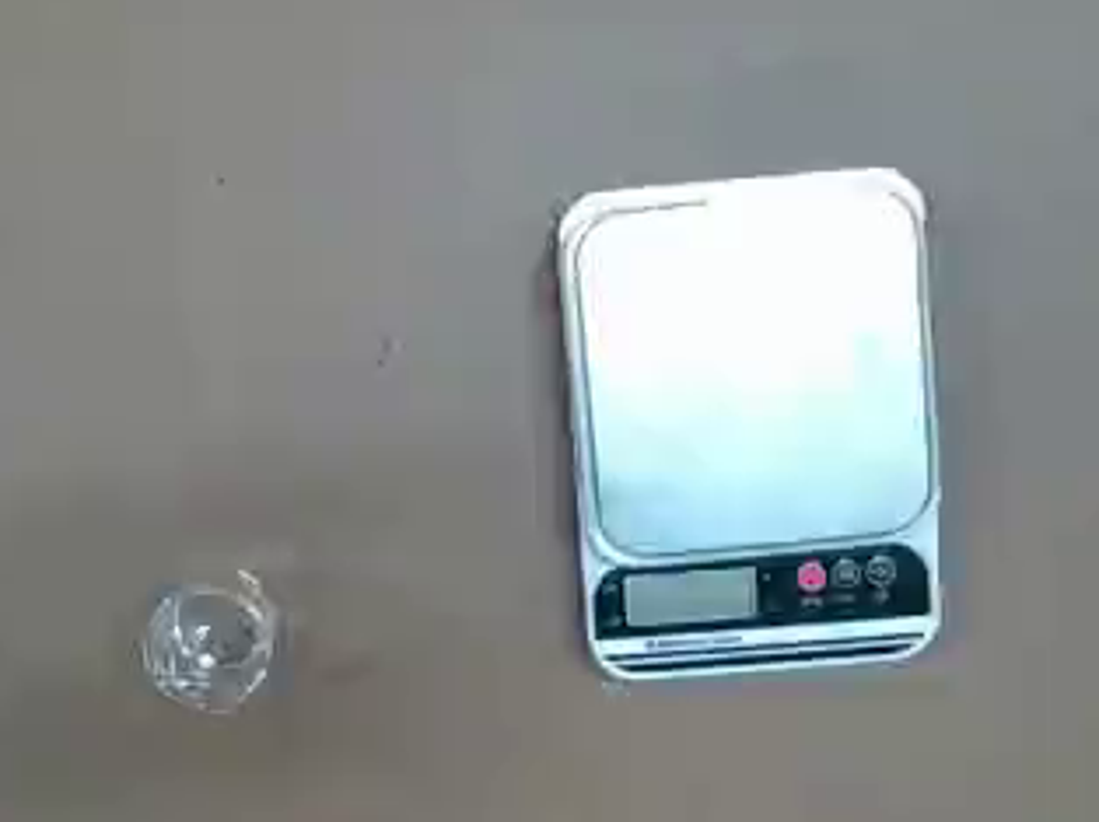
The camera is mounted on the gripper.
width of the white scale? Answer in cm. Reply in plain English. Answer: My estimate is 14.2 centimetres.
Figure out the length of the white scale. Answer in cm. Reply in plain English. Answer: Best guess, 20.1 centimetres.
How much distance separates the camera from the white scale? Answer in cm. Reply in plain English. Answer: About 54.1 centimetres from the camera.
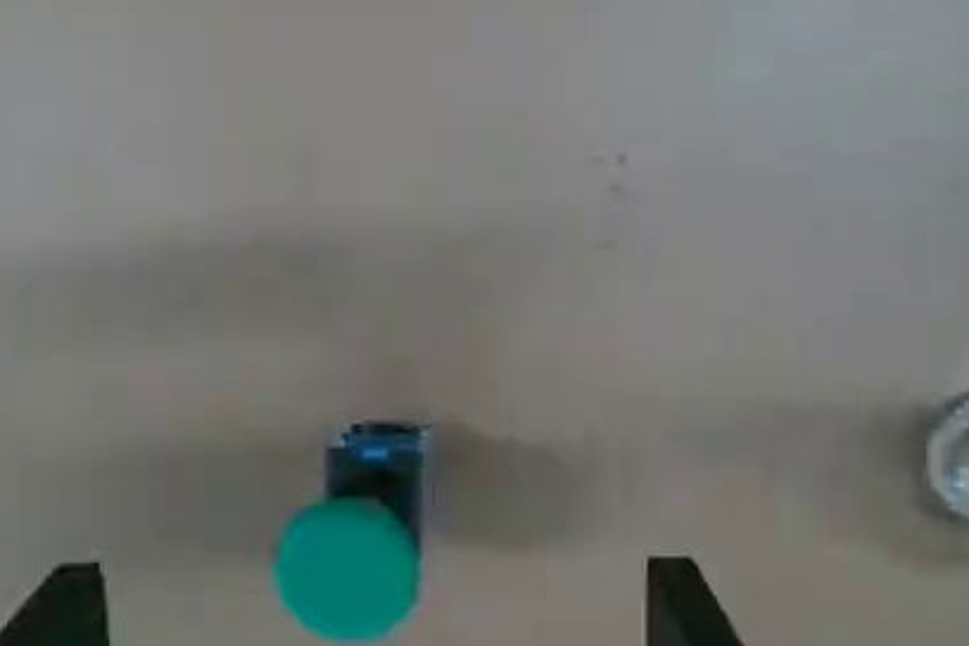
width of the green button? Answer in cm. Reply in plain English. Answer: My estimate is 3.8 centimetres.
How much distance separates the camera from the green button? Answer in cm. Reply in plain English. Answer: About 23.9 centimetres from the camera.
